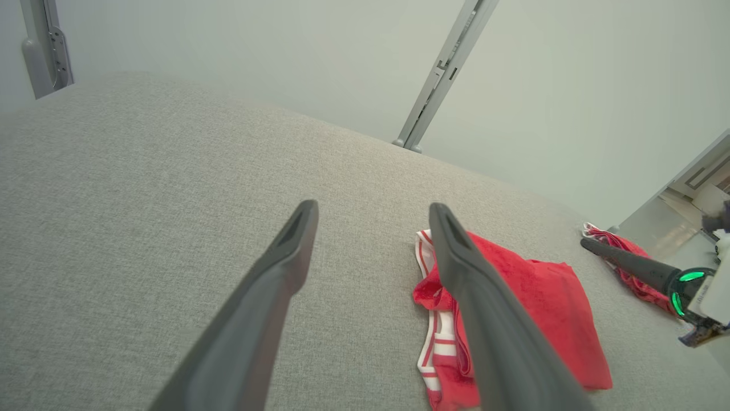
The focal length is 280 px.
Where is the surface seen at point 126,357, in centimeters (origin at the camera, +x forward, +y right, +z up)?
(16.9, -15.4, -10.3)

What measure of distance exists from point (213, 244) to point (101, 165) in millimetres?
144

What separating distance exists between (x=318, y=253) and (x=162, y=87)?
0.370 m

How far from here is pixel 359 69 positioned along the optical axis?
2.566 ft

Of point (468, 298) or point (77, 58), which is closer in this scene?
point (468, 298)

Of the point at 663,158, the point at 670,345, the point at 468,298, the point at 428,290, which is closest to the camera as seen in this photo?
the point at 468,298

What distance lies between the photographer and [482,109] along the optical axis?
0.854 m

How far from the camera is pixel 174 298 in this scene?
0.659 feet

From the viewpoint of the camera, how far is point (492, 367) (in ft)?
0.188

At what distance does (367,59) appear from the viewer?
2.505 feet

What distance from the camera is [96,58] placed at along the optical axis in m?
0.740

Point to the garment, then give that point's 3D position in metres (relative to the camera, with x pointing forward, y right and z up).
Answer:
[542,309], at (0.292, 0.190, -0.121)

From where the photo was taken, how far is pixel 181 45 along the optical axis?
28.77 inches

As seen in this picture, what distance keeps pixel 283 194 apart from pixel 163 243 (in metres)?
0.121

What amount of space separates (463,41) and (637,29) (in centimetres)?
47.3

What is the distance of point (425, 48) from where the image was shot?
2.460 feet

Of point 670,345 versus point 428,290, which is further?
point 670,345

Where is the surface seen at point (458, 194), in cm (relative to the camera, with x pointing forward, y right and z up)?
(46.3, 15.5, 0.3)
